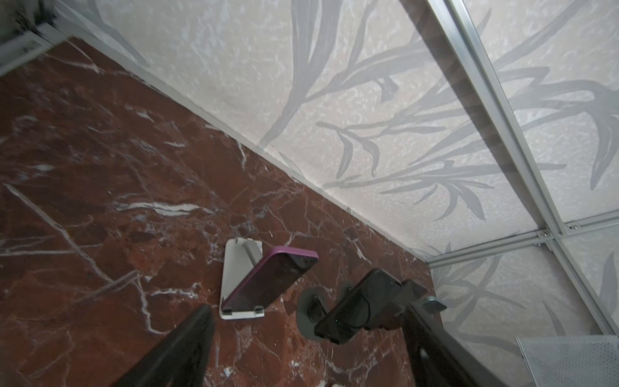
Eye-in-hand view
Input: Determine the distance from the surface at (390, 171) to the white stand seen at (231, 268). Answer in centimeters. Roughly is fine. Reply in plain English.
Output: My estimate is 43 cm.
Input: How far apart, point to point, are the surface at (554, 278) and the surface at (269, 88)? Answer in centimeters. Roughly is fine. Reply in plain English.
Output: Just about 92 cm.
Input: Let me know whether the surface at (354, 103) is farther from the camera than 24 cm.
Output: Yes
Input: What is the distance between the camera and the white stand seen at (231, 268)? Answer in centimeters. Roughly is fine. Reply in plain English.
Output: The white stand seen at (231, 268) sits about 34 cm away.
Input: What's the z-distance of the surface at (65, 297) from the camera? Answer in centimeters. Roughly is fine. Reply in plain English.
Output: It's roughly 22 cm from the lens.
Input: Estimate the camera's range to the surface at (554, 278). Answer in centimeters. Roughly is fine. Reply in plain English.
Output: 63 cm, roughly.
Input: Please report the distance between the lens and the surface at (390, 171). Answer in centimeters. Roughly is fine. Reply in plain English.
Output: Its depth is about 56 cm.
